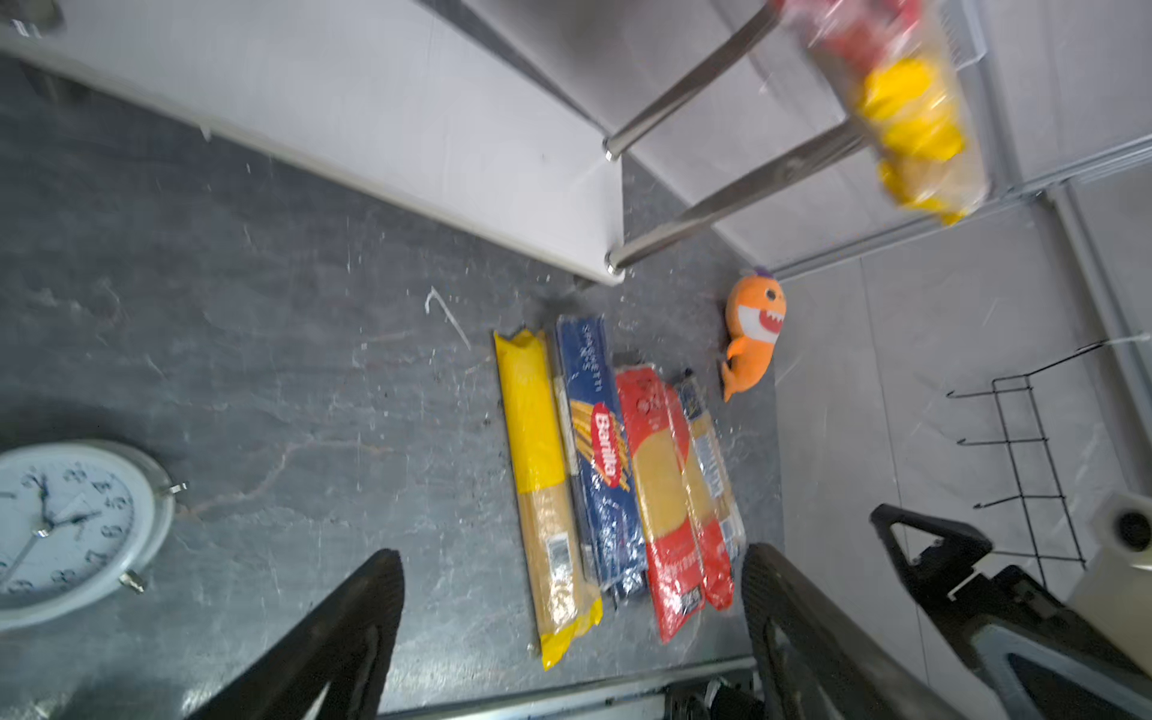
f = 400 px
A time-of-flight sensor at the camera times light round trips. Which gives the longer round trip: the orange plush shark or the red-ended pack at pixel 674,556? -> The orange plush shark
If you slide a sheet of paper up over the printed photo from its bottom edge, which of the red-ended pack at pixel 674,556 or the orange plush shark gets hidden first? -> The red-ended pack
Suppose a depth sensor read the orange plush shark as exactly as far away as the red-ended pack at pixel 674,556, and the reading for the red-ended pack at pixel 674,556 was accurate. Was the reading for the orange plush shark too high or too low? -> Too low
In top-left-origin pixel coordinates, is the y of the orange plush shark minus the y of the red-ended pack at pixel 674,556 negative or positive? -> Negative
